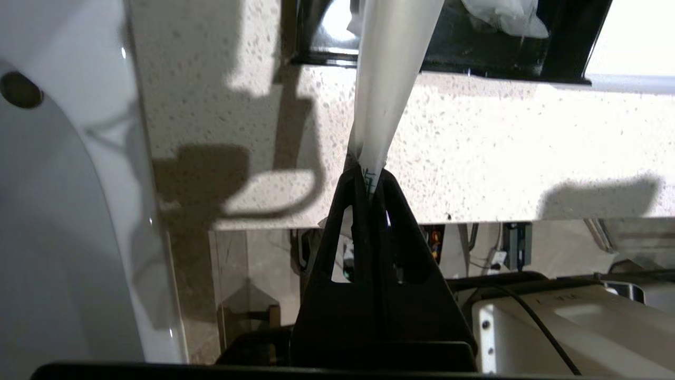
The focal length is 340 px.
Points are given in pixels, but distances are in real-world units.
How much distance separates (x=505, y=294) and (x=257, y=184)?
359mm

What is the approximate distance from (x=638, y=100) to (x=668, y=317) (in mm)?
236

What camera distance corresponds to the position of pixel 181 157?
0.263m

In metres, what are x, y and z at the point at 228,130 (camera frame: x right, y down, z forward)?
(-0.084, -0.047, 0.261)

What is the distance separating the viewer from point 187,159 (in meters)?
0.265

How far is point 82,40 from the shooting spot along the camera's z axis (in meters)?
0.236

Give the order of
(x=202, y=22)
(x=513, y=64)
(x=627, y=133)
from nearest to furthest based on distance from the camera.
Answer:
(x=202, y=22) < (x=513, y=64) < (x=627, y=133)

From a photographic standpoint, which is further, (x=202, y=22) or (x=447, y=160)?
(x=447, y=160)

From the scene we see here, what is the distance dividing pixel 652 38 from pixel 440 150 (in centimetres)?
20.6

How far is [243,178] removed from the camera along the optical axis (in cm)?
27.8

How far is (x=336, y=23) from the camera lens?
246mm

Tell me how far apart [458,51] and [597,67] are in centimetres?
14.0

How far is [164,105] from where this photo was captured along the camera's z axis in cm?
24.7

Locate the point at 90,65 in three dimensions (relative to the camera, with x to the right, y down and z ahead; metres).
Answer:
(-0.178, -0.090, 0.242)

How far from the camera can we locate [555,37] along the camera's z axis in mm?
260

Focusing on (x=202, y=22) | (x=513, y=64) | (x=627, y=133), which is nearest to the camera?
(x=202, y=22)

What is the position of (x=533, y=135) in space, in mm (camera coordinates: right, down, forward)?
(176, -51, 307)

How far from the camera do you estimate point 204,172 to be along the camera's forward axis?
0.888 ft

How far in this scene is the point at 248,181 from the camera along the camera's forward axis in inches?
11.01

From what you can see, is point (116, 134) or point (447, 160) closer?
point (116, 134)

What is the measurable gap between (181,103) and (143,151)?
0.054 m

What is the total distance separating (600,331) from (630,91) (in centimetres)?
24.7

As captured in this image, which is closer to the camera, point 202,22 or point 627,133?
point 202,22
